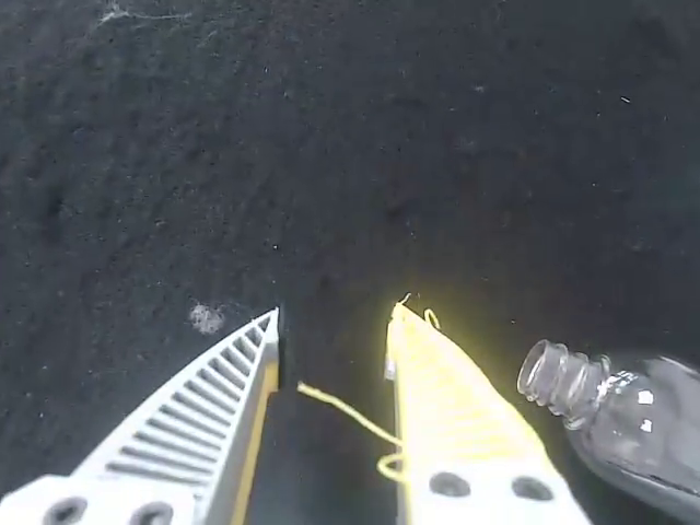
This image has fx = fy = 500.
From the spot at (386, 191), how far is the spot at (190, 280)? Report lengths in meters. Return JSON.
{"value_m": 0.080}
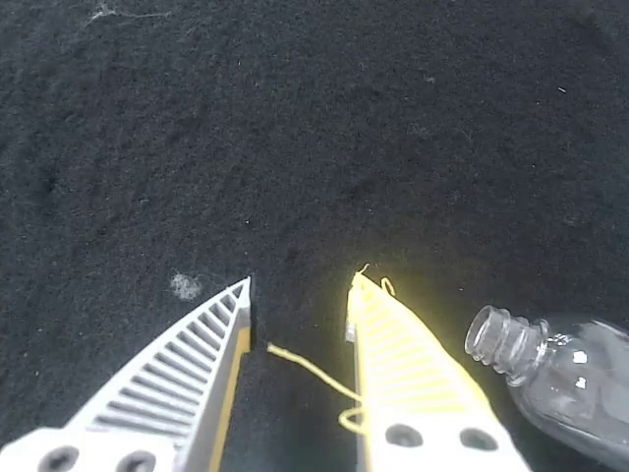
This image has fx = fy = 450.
From the spot at (74, 318), how far is the spot at (406, 186)? Report lengths in meters. Return JSON.
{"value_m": 0.140}
